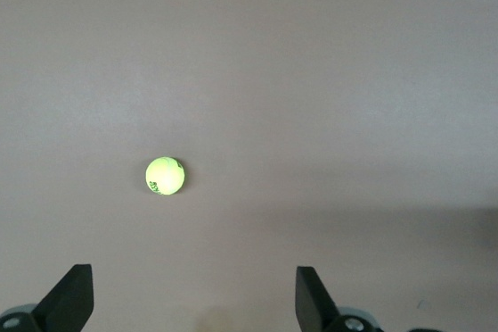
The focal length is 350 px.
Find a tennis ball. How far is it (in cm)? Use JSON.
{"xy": [164, 173], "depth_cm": 59.2}
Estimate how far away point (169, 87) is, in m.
0.639
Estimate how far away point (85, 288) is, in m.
0.146
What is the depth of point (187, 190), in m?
0.653
